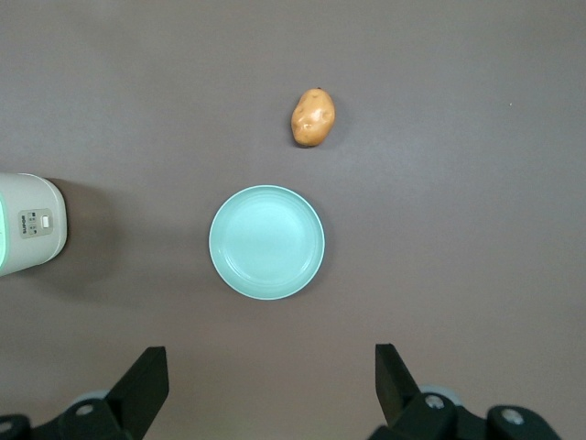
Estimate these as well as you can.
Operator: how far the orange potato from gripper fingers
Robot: 17.7 inches.
